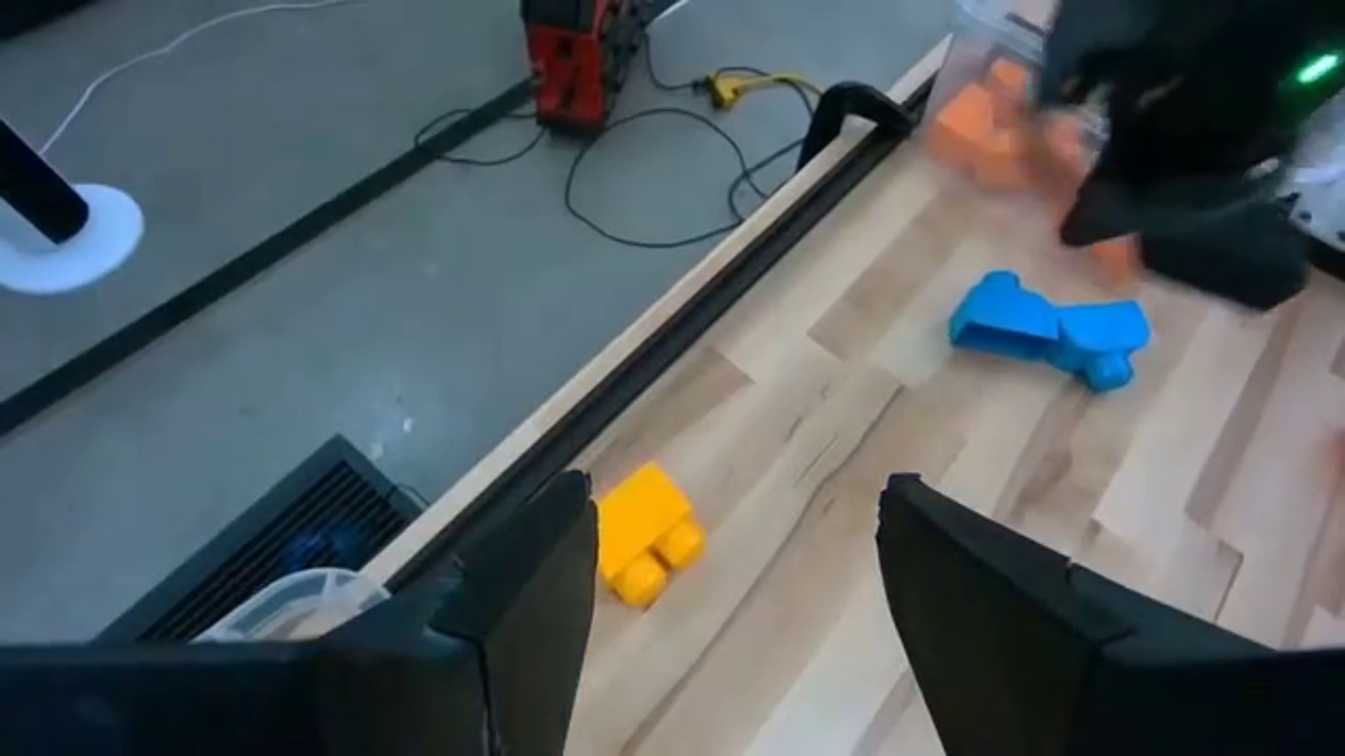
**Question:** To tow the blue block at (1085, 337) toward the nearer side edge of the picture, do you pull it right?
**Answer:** yes

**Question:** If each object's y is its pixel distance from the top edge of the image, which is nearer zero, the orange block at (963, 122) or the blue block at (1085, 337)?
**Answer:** the orange block

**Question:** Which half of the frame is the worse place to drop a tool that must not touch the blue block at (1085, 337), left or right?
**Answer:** right

